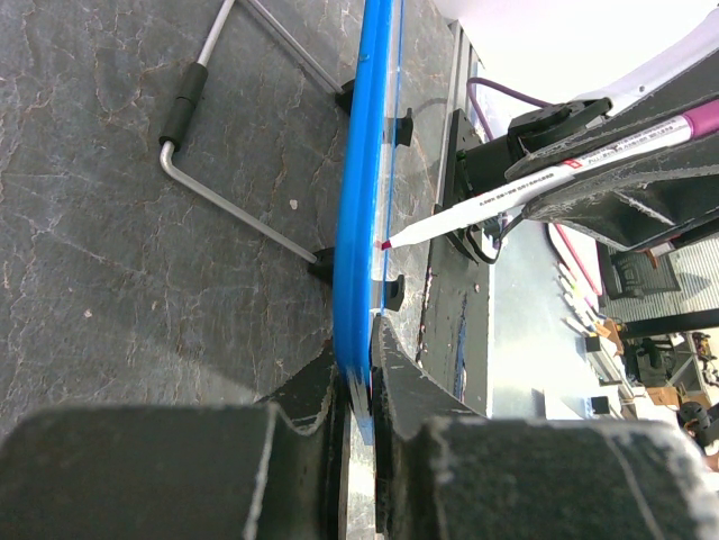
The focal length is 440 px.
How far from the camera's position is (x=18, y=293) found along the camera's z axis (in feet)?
0.496

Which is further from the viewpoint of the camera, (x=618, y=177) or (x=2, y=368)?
(x=618, y=177)

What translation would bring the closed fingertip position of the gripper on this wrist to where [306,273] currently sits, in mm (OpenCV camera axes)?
(-34, -18, 119)

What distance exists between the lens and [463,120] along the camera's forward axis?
538 mm

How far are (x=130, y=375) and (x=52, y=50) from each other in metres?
0.137

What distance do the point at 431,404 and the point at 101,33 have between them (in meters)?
0.220

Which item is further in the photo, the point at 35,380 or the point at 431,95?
the point at 431,95

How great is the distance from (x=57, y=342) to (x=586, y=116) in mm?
424

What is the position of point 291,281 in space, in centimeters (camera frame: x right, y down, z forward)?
(-4.4, 0.6, 25.7)

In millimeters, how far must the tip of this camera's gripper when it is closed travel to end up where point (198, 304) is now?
95

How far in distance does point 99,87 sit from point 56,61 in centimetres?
1.7

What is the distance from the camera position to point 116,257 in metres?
0.181

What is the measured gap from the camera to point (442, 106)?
525mm

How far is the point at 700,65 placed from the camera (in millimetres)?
174

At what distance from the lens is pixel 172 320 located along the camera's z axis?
0.634 feet

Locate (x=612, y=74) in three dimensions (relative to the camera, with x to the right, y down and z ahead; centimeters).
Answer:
(41.7, -33.2, 73.8)

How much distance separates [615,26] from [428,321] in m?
0.595

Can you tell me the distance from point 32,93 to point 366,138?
165mm

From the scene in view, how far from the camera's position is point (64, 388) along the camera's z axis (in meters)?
0.155

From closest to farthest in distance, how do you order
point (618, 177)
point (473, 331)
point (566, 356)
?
point (618, 177)
point (473, 331)
point (566, 356)

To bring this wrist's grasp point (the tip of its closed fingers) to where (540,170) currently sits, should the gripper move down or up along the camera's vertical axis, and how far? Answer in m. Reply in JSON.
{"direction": "up", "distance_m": 0.061}

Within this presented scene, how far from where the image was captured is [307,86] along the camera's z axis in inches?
12.40

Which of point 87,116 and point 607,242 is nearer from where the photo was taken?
point 87,116

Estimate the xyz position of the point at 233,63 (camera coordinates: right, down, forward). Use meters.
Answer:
(-0.080, -0.124, 0.261)

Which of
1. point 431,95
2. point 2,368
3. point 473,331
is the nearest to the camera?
point 2,368

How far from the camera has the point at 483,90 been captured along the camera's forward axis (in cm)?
68.0

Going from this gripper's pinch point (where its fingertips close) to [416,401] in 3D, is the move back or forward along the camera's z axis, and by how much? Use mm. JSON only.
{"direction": "back", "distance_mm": 59}
